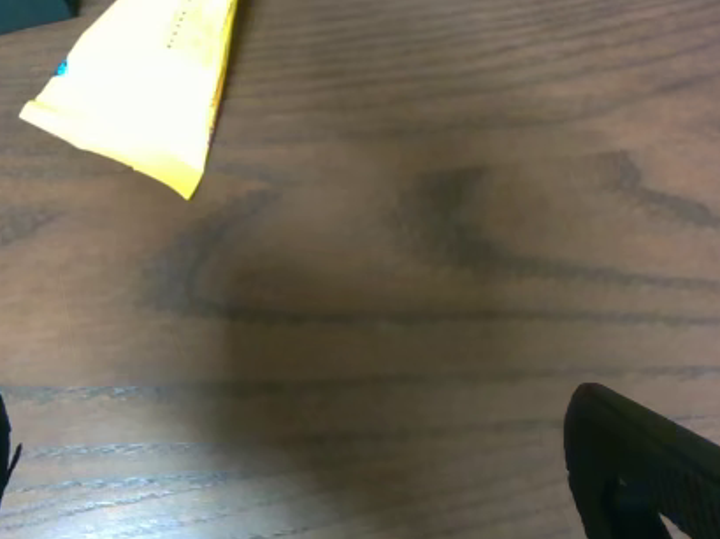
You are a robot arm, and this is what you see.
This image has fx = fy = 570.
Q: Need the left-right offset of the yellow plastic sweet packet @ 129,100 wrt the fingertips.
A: Left by 5.4 centimeters
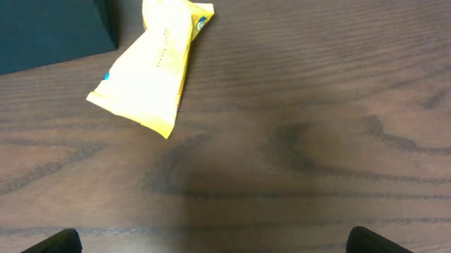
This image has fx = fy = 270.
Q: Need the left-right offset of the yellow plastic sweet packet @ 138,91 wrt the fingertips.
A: Left by 5.4 centimeters
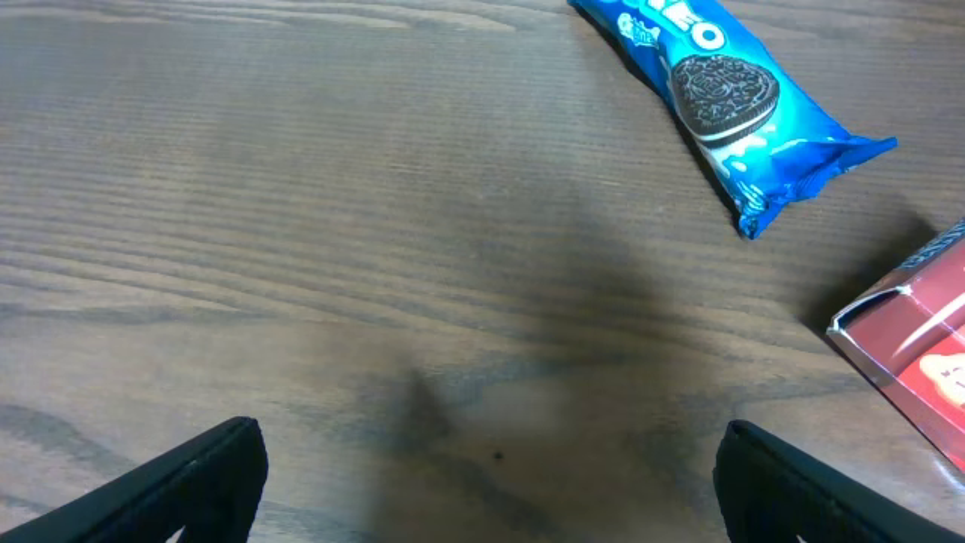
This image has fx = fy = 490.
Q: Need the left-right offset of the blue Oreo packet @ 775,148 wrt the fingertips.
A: Right by 10.9 centimeters
